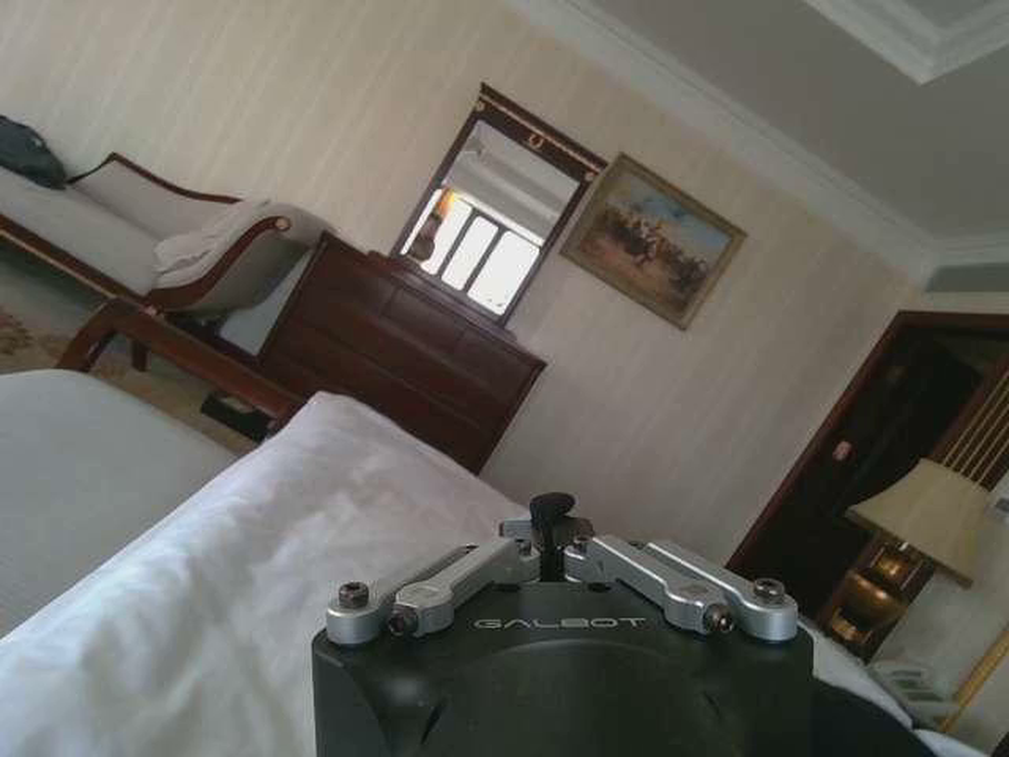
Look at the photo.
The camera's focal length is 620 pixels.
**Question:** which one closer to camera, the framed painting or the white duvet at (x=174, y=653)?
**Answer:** the white duvet

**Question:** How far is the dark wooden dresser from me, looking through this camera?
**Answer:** 9.3 ft

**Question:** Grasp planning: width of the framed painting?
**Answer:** 2.6 ft

